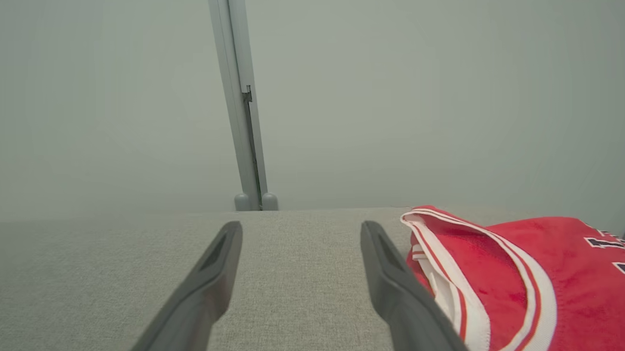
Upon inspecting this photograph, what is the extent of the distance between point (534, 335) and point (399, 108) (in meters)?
0.558

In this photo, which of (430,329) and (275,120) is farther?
(275,120)

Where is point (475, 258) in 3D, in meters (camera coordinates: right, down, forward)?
(0.134, 0.069, 0.245)

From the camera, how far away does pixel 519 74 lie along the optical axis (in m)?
0.647

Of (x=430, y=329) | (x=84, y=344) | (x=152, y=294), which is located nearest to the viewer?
(x=430, y=329)

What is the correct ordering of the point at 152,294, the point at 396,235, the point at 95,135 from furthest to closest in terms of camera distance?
the point at 95,135
the point at 396,235
the point at 152,294

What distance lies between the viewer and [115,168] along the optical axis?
743mm

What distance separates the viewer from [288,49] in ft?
2.083

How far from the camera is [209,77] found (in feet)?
2.175

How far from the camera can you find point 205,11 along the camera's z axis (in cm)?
61.5

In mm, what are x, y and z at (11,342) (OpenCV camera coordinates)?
(-263, 145, 216)

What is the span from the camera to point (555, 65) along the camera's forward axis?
638 millimetres

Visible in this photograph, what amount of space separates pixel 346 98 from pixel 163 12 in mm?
423

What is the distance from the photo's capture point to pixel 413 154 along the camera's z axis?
719mm

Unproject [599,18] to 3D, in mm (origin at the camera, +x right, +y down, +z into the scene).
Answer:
(559, -306, 601)

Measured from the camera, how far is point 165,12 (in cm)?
61.2

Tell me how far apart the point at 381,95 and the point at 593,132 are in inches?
19.32

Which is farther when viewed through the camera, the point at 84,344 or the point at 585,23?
the point at 585,23

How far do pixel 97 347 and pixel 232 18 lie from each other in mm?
620

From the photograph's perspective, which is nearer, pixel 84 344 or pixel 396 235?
pixel 84 344

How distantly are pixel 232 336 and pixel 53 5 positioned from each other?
2.596ft

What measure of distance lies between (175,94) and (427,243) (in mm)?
641

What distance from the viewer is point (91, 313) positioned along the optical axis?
24.7 cm
